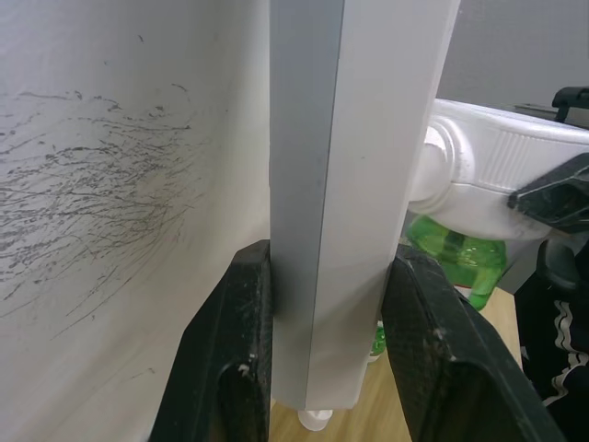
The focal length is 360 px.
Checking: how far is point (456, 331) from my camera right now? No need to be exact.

6 cm.

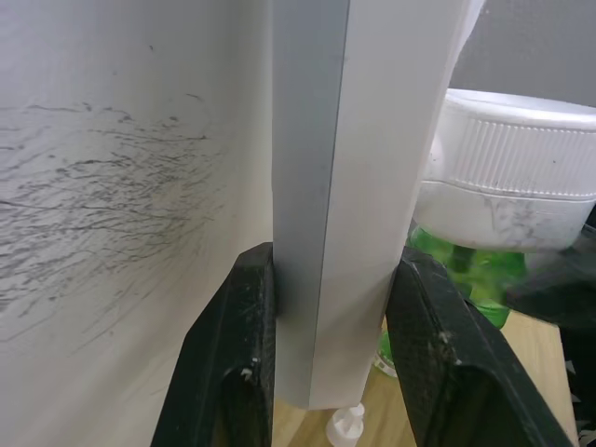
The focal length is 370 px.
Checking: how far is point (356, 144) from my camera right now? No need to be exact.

6 cm.

